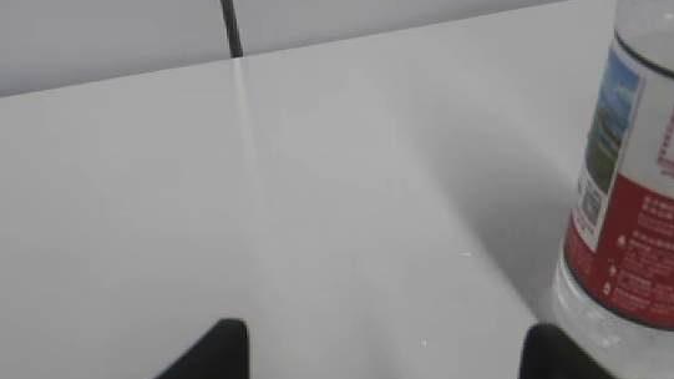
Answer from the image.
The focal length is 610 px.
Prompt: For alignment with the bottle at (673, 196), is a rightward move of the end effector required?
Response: Yes

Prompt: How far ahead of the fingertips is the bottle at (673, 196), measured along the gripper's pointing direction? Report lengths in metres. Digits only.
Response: 0.054

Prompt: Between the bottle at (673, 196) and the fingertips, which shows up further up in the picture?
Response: The bottle at (673, 196)

